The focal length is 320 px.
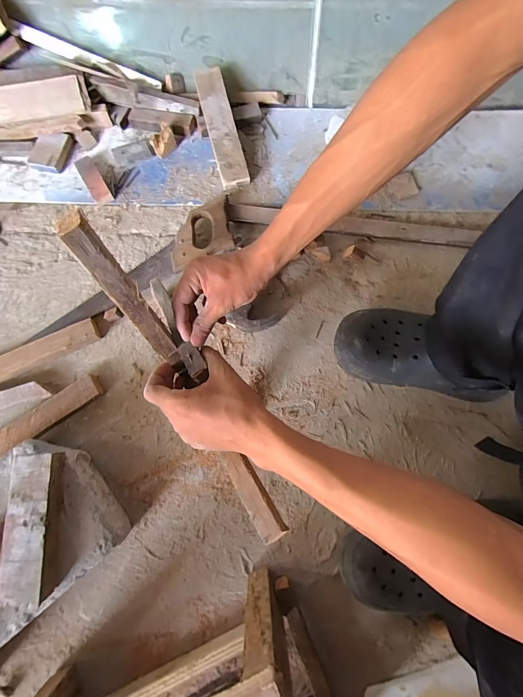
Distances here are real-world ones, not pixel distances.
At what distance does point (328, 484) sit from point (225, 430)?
0.103 meters

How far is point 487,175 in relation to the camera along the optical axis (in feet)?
2.013

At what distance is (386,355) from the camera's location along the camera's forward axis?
1.536ft

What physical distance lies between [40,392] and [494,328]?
0.637 m

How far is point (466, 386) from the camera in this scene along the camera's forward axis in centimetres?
44.5

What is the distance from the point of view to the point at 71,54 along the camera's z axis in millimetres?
575

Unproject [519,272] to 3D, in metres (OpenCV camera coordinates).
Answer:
(0.230, -0.068, 0.290)

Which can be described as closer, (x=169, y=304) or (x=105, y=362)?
(x=169, y=304)

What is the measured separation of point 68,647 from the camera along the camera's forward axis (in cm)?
44.2

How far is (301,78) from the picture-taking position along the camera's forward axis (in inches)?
24.39

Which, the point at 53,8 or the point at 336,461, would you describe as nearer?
the point at 336,461

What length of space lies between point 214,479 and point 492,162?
769 mm

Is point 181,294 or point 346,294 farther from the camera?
point 346,294

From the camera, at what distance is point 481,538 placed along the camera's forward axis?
0.240 metres

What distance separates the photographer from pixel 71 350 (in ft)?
1.732

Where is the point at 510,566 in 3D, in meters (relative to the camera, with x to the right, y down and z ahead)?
(0.175, 0.154, 0.227)

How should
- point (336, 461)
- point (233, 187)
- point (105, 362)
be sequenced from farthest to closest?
point (233, 187), point (105, 362), point (336, 461)

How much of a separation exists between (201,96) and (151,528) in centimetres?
75.7

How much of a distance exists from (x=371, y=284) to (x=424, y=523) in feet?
1.361

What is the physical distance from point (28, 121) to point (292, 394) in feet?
2.297

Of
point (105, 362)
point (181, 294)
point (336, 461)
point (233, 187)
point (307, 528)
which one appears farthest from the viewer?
point (233, 187)

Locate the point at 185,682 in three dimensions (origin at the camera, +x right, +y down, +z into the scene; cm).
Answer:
(-10.2, 44.9, 42.0)

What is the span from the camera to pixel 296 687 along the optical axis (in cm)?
42.8
